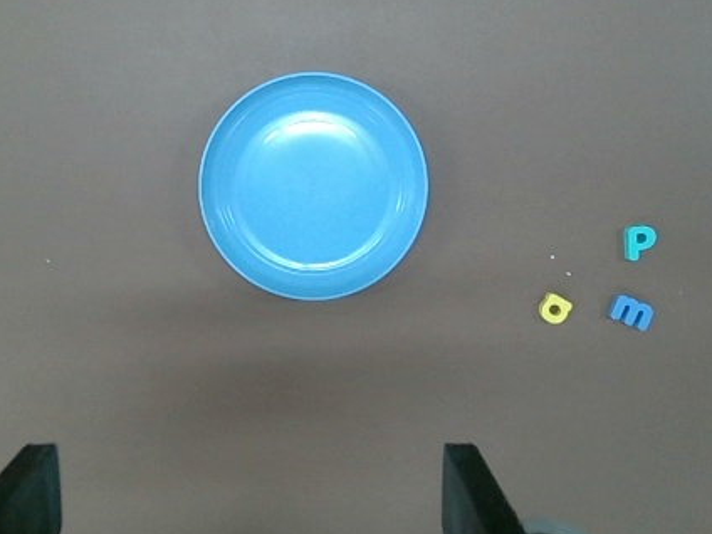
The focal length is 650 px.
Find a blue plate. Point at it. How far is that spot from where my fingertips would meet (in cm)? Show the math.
Where the fingertips would meet: pixel (253, 458), depth ≈ 16.4 cm
Blue plate: pixel (314, 185), depth ≈ 57.9 cm
Forward = object depth - fingertip depth = 57.9 - 16.4 = 41.5 cm
Right of the fingertips ≈ 2.9 cm
Down from the fingertips ≈ -8.6 cm
Total distance = sqrt(forward^2 + right^2 + down^2) = sqrt(41.5^2 + 2.9^2 + (-8.6)^2) = 42.5 cm
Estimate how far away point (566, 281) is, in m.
0.595
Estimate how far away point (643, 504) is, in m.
0.617
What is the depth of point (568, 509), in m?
0.618
